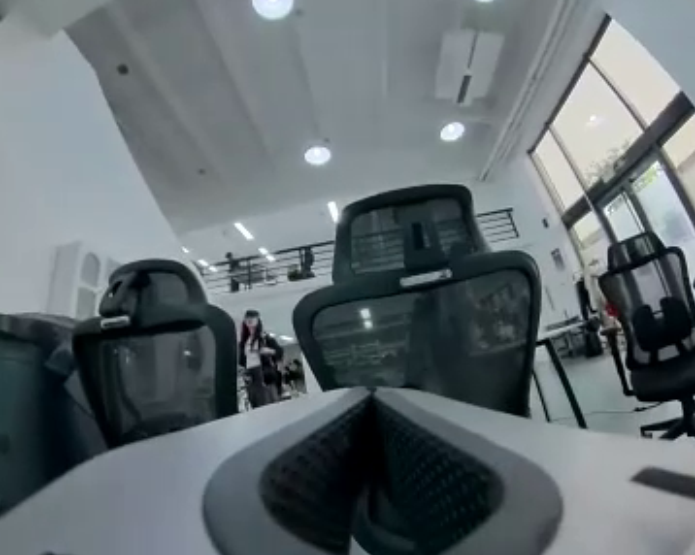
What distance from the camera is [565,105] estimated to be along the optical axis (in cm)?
393.7

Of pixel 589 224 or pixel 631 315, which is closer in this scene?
pixel 631 315

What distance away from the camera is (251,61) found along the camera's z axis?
387.0 cm

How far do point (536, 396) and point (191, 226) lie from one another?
726.9 centimetres

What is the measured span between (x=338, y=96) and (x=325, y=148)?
120.4 cm

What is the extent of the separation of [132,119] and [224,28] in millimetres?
2577

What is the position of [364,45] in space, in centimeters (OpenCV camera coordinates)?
(20.8, -361.6, 376.9)

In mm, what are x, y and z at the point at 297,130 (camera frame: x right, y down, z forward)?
(-1012, -2872, 5337)

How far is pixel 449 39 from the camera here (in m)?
3.477

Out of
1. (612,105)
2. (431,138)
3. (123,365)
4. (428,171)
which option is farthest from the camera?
(428,171)

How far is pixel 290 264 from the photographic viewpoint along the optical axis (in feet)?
21.654

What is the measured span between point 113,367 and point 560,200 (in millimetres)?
6679

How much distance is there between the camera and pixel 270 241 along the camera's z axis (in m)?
6.740

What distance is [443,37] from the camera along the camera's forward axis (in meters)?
3.495

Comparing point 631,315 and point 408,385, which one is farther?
point 631,315

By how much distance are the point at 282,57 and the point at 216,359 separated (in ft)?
16.264

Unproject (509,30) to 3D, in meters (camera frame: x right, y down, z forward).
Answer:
(2.541, -3.907, 3.300)

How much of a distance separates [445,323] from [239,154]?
20.622ft

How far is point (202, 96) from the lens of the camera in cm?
434.0

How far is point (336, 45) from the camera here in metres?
3.747

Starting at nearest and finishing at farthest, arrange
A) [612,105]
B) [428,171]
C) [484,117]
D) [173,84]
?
[612,105]
[173,84]
[484,117]
[428,171]

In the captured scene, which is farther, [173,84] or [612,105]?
[173,84]

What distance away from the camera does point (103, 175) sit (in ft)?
7.312
